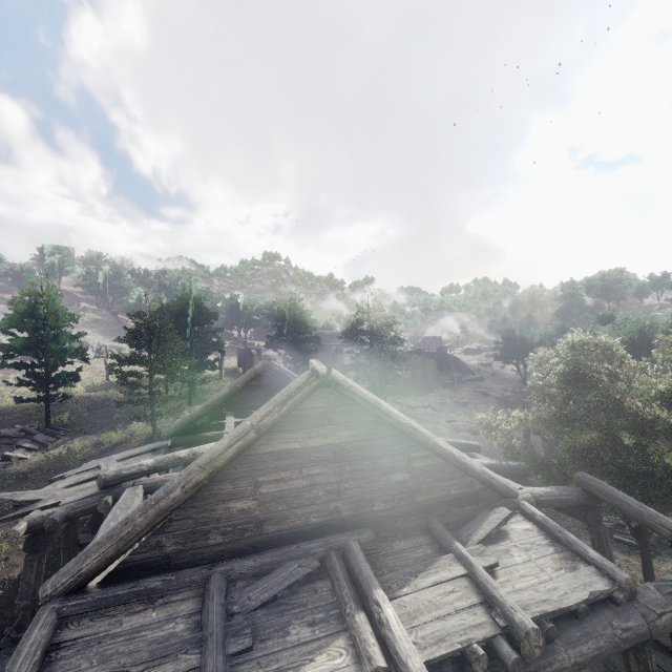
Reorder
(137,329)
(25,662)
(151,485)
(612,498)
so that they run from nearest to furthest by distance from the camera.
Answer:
(25,662) < (612,498) < (151,485) < (137,329)

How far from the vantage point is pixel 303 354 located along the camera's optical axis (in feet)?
107

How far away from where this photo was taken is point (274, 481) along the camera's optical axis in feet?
19.6

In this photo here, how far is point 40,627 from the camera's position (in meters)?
4.41

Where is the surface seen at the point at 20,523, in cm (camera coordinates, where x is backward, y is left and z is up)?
(-817, 767, -456)

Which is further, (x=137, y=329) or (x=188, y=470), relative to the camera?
(x=137, y=329)

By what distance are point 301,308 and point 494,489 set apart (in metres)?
27.4

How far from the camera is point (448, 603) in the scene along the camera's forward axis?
5078mm

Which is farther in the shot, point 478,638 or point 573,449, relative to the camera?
point 573,449

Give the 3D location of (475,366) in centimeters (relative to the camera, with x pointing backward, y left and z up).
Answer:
(-6588, -2728, -607)

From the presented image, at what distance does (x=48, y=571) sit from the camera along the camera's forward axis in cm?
1198

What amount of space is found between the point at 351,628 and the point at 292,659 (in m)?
0.84

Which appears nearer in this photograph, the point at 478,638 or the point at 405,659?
the point at 405,659

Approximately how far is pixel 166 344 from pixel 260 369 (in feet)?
34.0

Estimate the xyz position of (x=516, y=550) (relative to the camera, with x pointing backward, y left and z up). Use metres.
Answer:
(-6.17, -3.31, -3.94)

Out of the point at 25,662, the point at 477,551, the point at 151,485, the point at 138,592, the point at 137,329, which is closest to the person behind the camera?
the point at 25,662

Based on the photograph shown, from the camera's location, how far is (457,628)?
4.74m

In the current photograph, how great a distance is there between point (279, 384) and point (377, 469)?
45.9 ft

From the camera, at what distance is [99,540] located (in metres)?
5.17

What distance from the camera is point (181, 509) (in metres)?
5.51

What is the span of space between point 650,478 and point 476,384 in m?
46.2

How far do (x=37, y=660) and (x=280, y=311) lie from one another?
3001cm

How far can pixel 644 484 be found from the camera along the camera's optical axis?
910cm
